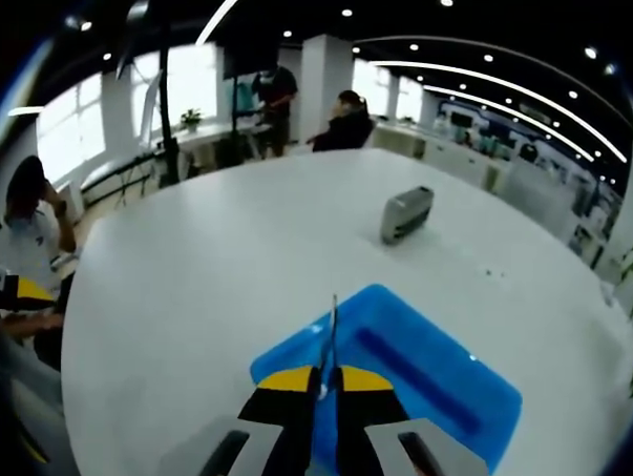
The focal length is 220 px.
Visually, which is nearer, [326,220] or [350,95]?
[326,220]

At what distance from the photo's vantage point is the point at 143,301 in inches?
8.06

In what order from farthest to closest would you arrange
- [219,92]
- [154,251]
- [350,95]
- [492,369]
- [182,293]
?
[219,92] > [350,95] > [154,251] > [182,293] > [492,369]

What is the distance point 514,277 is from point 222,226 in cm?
50.5

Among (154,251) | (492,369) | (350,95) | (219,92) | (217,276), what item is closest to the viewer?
(492,369)

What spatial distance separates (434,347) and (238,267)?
231 millimetres

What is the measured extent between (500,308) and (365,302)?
0.706ft

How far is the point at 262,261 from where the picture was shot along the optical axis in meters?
0.278

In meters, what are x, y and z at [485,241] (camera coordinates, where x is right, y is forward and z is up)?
(0.334, 0.350, 0.002)

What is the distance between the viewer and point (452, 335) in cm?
18.7

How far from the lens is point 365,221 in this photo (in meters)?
0.374

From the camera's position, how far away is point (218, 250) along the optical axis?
292 millimetres

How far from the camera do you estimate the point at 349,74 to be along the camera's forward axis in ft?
10.424

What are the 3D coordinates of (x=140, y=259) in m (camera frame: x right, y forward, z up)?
(-0.277, 0.269, -0.025)

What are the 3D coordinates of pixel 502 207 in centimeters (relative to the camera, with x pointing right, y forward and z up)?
(60.6, 54.1, 11.8)

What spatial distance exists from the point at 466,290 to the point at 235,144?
179.8cm

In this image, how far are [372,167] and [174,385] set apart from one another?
0.706m

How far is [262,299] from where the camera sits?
225 mm

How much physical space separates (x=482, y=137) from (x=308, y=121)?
371.6 centimetres

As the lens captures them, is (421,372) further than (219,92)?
No

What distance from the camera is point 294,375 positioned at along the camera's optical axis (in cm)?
8.4

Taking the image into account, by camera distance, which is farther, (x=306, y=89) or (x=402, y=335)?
(x=306, y=89)

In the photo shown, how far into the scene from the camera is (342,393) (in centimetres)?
7.0
